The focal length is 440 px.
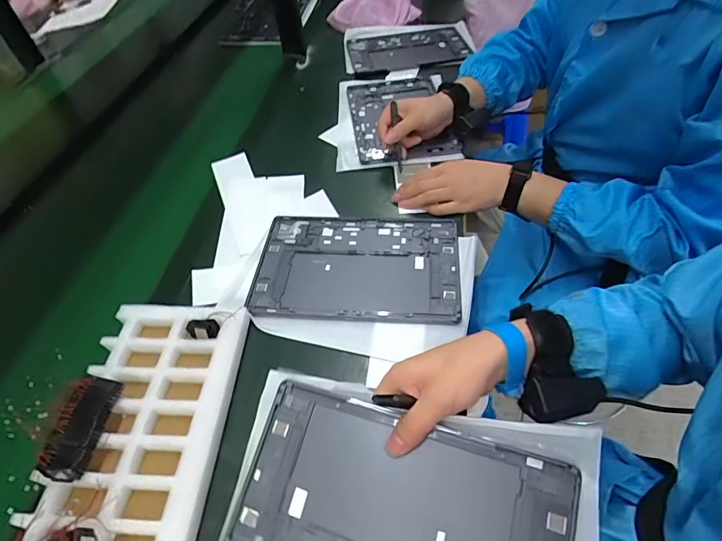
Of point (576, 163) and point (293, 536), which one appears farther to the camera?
point (576, 163)

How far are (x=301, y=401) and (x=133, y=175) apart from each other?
5.561 ft

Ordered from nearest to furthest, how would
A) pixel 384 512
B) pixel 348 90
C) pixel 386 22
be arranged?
pixel 384 512 < pixel 348 90 < pixel 386 22

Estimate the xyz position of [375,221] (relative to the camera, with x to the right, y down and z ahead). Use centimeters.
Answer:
(2.0, -6.7, 60.4)

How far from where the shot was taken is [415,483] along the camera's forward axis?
1.166ft

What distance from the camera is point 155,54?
143.4cm

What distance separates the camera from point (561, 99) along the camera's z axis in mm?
641

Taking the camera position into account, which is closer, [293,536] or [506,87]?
[293,536]

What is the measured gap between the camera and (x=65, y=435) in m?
0.388

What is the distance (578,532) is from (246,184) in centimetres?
58.5

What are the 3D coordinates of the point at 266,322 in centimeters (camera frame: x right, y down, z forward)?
(-11.0, 6.0, 50.8)

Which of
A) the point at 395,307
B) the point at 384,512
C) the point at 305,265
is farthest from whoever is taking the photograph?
the point at 305,265

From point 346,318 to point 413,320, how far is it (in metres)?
0.077

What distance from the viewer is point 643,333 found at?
1.241ft

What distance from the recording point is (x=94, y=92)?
4.812 ft

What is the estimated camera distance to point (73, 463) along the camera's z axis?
37.7 cm

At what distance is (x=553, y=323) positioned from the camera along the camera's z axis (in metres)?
0.389

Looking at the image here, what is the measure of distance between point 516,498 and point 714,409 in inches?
5.98

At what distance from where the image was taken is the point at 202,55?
1.467 meters

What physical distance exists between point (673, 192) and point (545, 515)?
1.264 feet

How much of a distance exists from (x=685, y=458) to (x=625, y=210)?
11.77 inches

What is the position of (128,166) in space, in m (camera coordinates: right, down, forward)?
(-0.917, -0.412, 1.729)

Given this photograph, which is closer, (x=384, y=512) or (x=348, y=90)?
(x=384, y=512)
